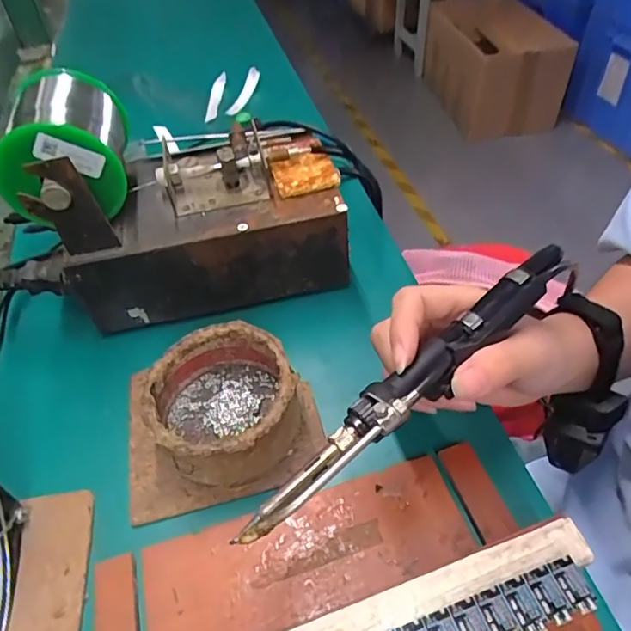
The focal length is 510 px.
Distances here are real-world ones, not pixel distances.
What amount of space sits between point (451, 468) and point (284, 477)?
9.0 centimetres

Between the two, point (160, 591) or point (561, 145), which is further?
point (561, 145)

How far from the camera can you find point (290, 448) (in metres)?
0.287

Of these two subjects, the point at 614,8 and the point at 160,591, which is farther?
the point at 614,8

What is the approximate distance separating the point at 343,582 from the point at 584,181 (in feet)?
7.276

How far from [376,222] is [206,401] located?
0.246 m

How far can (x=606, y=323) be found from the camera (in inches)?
12.21

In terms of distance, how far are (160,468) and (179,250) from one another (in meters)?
0.129

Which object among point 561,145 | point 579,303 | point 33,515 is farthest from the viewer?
point 561,145

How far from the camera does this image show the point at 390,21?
8.208ft

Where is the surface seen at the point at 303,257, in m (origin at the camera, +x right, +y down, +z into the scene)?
(-0.008, -0.039, 0.344)

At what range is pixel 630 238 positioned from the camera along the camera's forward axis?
363 millimetres

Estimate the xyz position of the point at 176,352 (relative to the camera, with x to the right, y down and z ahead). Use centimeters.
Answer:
(-8.1, 2.2, 29.8)

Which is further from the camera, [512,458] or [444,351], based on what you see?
[512,458]

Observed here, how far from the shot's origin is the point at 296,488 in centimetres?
21.4

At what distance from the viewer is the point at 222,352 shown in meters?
0.320

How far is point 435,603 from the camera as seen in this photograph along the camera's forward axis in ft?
0.656

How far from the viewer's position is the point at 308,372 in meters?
0.344

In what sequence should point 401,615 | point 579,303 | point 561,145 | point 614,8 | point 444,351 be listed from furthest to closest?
point 561,145
point 614,8
point 579,303
point 444,351
point 401,615

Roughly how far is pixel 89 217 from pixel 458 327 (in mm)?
212

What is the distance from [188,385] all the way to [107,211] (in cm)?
11.8

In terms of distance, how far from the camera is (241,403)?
0.297 meters

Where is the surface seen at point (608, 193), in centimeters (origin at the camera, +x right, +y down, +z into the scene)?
(118.1, -49.1, 206.7)
